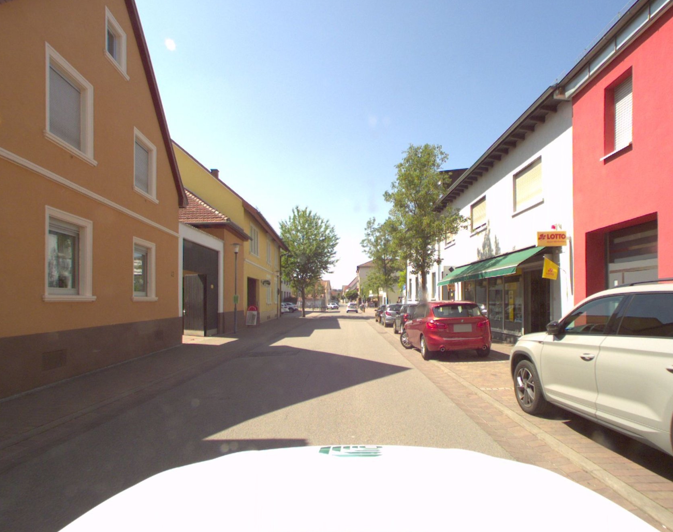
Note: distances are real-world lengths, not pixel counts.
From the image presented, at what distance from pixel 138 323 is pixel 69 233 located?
3244 mm

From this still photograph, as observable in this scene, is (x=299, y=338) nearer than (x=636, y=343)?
No

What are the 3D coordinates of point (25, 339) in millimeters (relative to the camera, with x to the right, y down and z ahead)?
(-5428, 1280, 6859)

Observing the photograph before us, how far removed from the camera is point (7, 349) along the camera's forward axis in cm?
645

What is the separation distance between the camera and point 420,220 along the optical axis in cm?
1429

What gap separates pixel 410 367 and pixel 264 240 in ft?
81.3

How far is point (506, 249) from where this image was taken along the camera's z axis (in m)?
14.3

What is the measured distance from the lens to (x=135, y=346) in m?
11.0

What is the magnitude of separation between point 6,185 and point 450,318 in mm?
9358

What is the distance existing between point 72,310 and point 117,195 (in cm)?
328

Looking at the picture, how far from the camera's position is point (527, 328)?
5145 millimetres

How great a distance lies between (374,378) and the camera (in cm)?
708

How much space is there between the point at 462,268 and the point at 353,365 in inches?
442

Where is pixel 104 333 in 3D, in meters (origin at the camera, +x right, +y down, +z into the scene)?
(-5.59, 1.64, 9.47)

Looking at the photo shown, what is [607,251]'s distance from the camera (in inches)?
374

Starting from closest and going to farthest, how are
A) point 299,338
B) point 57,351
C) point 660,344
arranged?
point 660,344
point 57,351
point 299,338

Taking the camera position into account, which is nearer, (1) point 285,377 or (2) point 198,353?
(1) point 285,377

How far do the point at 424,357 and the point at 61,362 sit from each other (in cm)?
819

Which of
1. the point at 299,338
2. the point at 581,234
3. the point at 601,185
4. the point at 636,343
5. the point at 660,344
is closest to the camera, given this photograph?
the point at 660,344

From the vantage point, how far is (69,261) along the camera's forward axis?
8.93 m

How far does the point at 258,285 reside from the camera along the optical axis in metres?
29.6

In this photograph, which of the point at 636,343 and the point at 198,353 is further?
the point at 198,353

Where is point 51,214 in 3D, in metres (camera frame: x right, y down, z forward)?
(-5.67, -0.98, 8.02)
